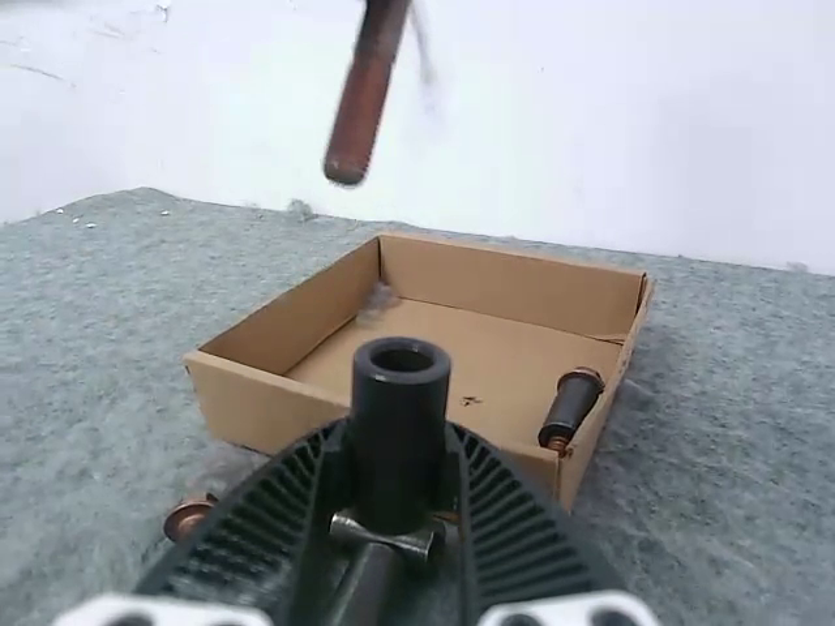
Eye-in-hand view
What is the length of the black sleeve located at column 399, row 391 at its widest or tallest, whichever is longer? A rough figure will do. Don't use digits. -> four centimetres
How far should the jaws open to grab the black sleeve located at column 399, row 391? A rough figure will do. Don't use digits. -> two centimetres
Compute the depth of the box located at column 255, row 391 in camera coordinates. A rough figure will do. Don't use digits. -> twenty-one centimetres
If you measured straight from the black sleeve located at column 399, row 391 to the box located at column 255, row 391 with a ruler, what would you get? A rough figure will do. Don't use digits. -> twelve centimetres
